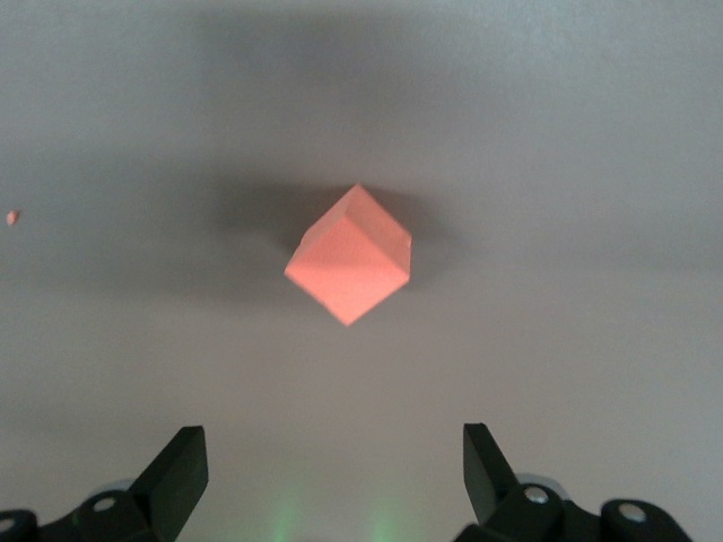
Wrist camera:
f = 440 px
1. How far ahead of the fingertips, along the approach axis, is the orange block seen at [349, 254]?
0.122 m.
